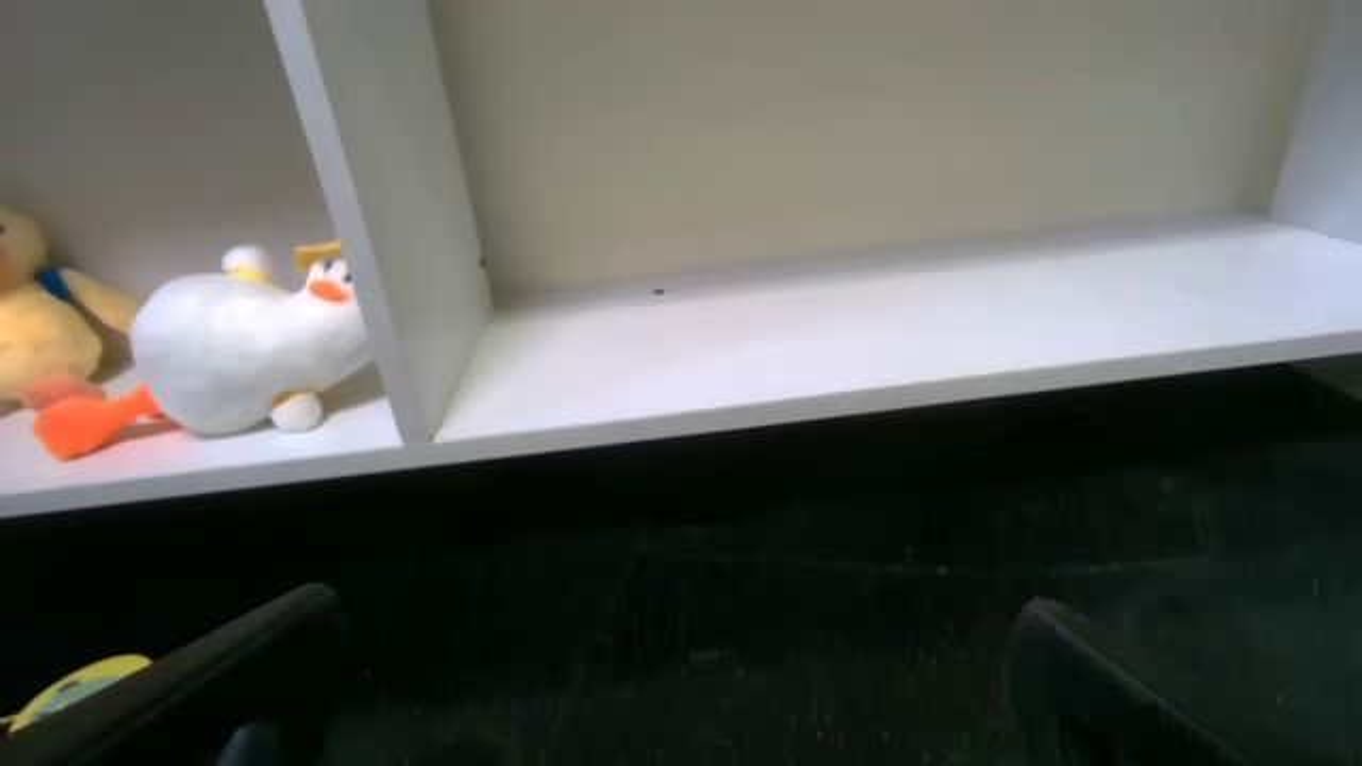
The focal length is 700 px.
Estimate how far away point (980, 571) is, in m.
0.327
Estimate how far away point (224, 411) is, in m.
0.325
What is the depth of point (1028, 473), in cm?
38.5
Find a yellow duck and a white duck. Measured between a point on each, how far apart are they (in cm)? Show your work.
Yellow duck: pixel (39, 305), depth ~ 38.0 cm
White duck: pixel (237, 347), depth ~ 31.4 cm
Gap across the image ~ 15.3 cm
Depth gap = 38.0 - 31.4 = 6.6 cm
Straight-line distance = sqrt(gap across the image**2 + depth gap**2) = sqrt(15.3**2 + 6.6**2) = 16.7 cm
